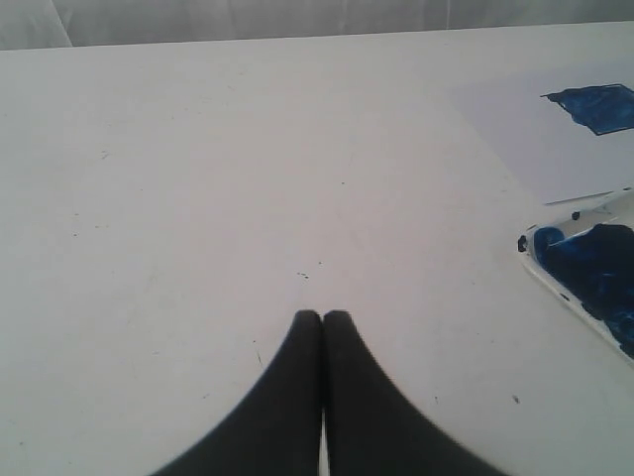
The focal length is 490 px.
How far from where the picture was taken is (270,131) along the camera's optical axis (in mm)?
479

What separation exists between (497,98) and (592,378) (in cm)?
32.1

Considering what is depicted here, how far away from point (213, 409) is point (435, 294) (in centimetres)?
14.6

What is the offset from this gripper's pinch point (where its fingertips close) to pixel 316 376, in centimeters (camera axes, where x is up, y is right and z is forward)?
(0.3, -0.1, -3.1)

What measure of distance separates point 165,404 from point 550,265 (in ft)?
0.807

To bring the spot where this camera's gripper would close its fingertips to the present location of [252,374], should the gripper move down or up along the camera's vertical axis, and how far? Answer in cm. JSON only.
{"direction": "down", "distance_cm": 5.4}

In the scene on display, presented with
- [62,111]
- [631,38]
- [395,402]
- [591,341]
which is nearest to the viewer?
[395,402]

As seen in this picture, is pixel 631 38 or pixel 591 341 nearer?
pixel 591 341

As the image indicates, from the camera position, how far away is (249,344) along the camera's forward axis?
283 millimetres

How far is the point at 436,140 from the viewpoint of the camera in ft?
1.448

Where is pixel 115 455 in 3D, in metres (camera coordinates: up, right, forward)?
(-0.116, -0.097, 0.238)

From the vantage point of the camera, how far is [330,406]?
8.9cm

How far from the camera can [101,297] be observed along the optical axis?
0.319m

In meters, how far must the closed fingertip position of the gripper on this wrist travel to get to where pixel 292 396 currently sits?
0.041

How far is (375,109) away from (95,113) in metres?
0.303

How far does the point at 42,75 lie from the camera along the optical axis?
633mm

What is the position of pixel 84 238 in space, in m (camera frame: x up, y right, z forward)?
(-0.017, -0.172, 0.367)

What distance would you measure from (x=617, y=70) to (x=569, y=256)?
12.97 inches

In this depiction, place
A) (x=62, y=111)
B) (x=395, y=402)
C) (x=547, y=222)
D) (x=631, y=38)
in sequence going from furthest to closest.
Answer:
(x=631, y=38) > (x=62, y=111) > (x=547, y=222) > (x=395, y=402)

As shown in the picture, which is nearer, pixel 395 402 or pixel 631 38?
pixel 395 402

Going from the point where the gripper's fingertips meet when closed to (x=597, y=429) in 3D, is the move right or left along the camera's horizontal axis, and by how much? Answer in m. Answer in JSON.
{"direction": "right", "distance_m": 0.133}

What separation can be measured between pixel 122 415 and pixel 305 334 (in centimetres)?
19.7

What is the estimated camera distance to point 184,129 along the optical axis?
49.3 centimetres

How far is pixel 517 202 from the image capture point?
0.365m

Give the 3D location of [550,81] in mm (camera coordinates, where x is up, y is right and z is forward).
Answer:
(144, 252, 527)

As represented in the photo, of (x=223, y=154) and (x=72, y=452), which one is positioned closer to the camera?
(x=72, y=452)

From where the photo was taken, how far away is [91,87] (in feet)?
1.938
